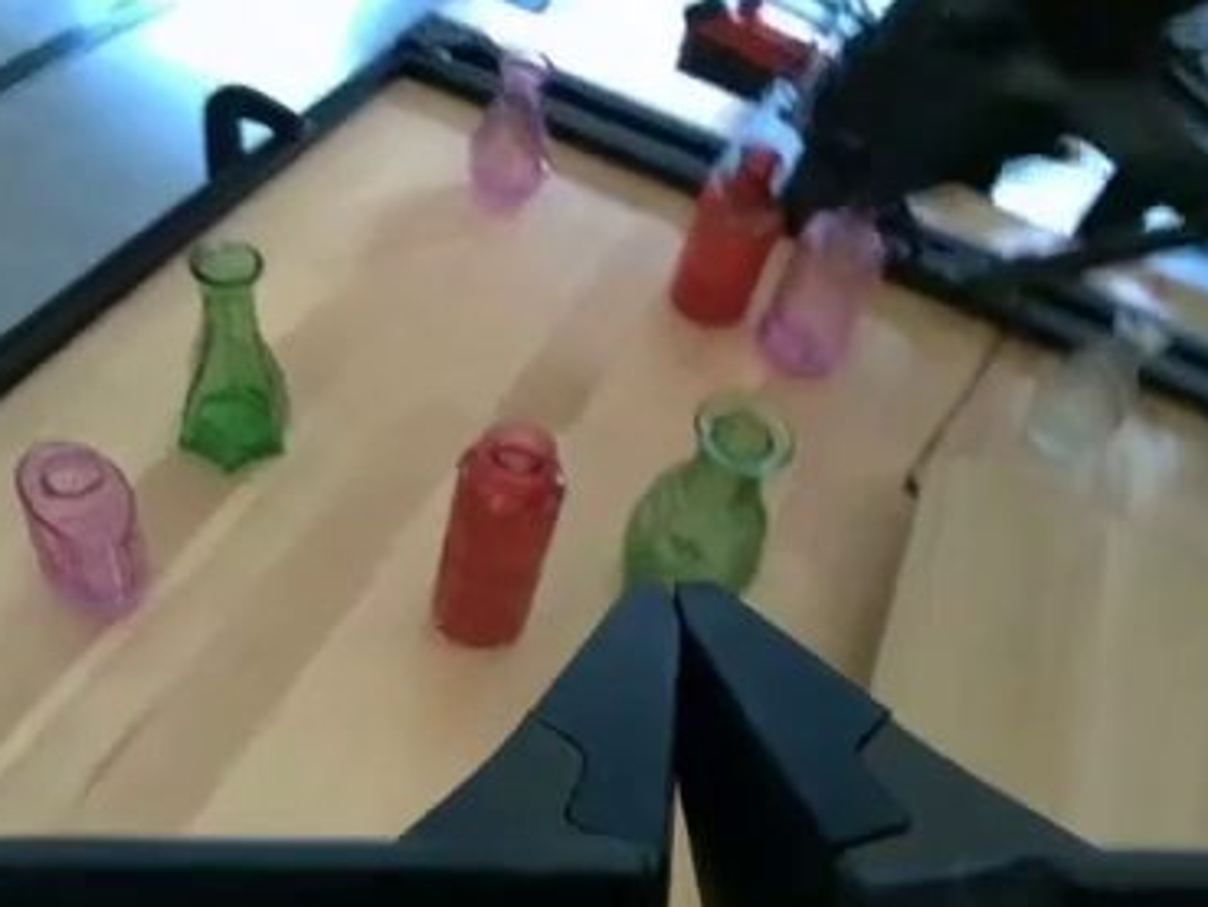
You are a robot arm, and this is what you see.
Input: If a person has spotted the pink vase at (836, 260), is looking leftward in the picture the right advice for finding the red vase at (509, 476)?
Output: yes
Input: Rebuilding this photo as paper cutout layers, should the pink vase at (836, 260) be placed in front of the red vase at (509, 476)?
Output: no
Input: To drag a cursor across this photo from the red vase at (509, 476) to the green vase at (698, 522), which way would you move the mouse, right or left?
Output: right
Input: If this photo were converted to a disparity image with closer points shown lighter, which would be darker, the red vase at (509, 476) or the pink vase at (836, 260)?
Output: the pink vase
